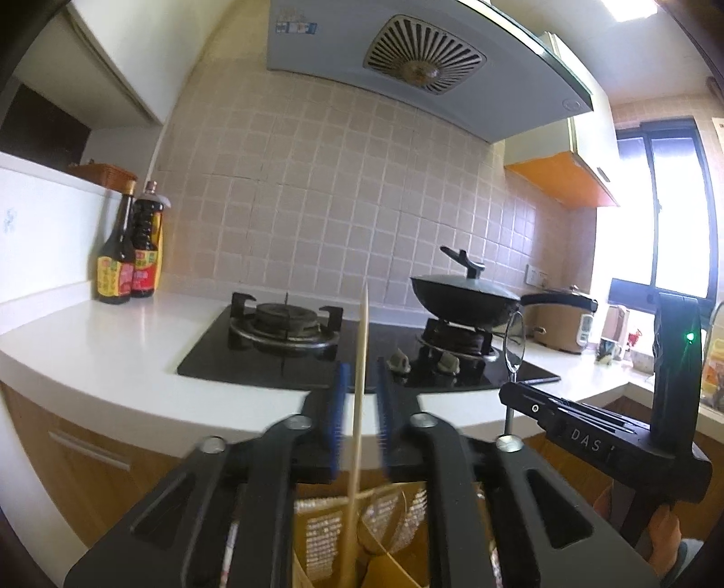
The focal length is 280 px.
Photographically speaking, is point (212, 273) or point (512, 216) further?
point (512, 216)

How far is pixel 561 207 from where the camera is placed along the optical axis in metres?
1.115

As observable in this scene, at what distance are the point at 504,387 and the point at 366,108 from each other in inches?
36.26

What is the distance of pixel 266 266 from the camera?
0.778m

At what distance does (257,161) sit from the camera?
711mm

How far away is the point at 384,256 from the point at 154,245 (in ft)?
2.250

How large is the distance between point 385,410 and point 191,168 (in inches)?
34.54

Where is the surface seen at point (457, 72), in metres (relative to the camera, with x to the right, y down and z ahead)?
(0.283, -0.676, 0.581)

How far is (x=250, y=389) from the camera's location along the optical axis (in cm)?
29.5

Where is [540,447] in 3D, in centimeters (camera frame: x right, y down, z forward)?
(35.7, 29.5, 41.6)

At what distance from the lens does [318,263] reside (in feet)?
2.701

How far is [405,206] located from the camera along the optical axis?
87.3cm

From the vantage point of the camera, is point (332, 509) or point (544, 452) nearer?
point (332, 509)

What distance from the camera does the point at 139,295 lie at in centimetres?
52.7

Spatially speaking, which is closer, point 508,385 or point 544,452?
point 508,385

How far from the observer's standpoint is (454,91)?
0.691 meters

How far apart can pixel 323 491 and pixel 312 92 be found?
39.69 inches

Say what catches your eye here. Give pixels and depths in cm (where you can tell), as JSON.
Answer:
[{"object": "wooden chopstick", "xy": [360, 394]}, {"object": "white counter", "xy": [113, 344]}, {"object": "spoon", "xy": [515, 346]}, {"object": "rice cooker", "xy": [561, 324], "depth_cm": 90.0}, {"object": "lidded wok", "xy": [466, 303], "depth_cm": 56.6}, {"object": "beige utensil holder", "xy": [389, 538]}]
